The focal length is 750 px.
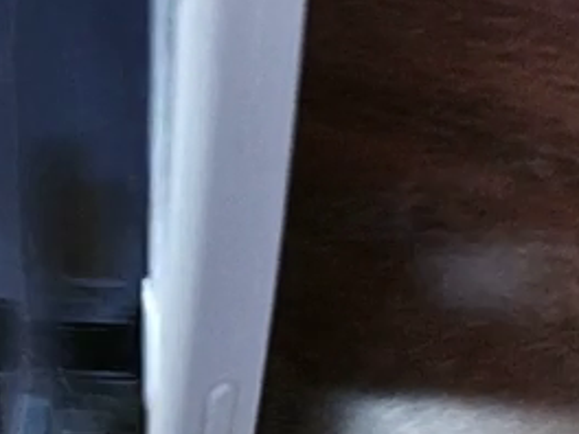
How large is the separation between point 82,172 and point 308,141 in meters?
0.03

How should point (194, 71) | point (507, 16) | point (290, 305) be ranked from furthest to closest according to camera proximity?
point (290, 305)
point (507, 16)
point (194, 71)

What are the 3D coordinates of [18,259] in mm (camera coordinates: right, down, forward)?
(-42, 7, 110)

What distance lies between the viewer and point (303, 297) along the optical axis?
0.344ft

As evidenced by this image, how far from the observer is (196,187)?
6.1 cm

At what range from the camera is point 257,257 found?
68mm

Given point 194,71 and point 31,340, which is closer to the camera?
point 194,71

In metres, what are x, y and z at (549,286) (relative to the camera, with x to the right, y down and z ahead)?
(0.033, 0.009, 0.092)

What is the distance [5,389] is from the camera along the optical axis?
123 millimetres

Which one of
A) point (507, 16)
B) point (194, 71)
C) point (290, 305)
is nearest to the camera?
point (194, 71)

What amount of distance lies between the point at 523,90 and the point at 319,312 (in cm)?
4.1

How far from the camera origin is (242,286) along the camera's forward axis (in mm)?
68

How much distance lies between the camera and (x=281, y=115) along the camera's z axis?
0.06 meters

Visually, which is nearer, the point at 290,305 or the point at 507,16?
the point at 507,16

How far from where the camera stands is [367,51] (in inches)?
3.49

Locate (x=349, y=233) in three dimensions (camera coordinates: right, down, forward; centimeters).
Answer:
(0.8, 0.2, 9.9)

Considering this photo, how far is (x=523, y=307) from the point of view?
0.09 metres

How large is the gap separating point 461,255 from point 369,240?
0.01 meters

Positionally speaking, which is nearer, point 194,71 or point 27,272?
point 194,71

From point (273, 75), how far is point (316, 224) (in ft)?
0.13

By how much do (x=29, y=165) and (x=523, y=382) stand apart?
0.08m

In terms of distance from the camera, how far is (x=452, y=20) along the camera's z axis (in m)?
0.08
